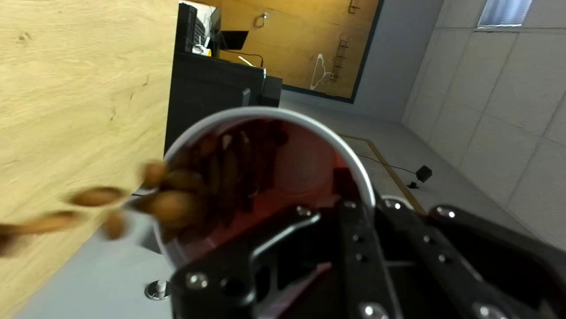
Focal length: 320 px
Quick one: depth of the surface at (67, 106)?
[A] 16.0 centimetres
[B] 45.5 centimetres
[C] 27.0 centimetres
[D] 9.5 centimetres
B
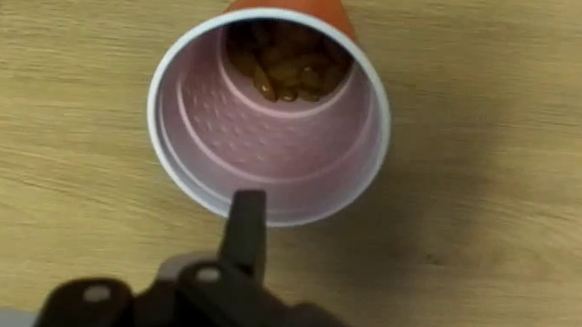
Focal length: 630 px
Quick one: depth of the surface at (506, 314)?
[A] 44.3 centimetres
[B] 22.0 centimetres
A
